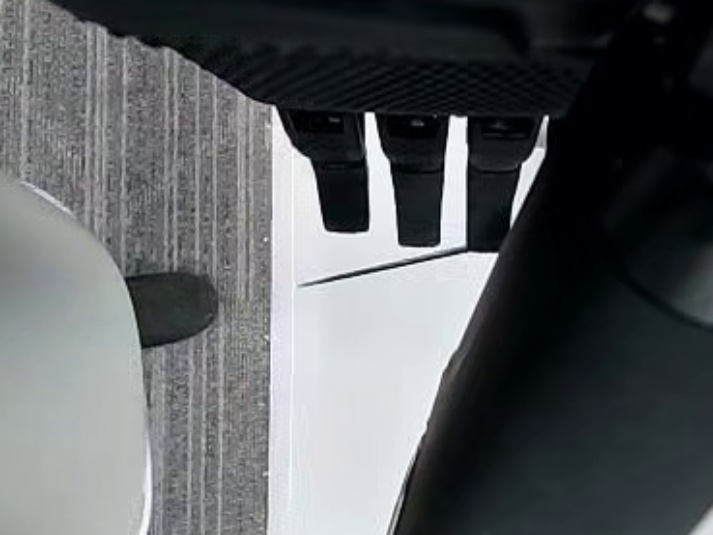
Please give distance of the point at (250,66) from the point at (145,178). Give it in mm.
roughly 581 mm

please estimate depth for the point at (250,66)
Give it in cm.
roughly 7.8 cm

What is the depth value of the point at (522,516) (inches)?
roughly 2.3 in

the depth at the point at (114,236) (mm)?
roughly 616 mm

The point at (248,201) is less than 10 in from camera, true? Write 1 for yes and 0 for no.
0

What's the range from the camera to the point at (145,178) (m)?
roughly 0.624 m

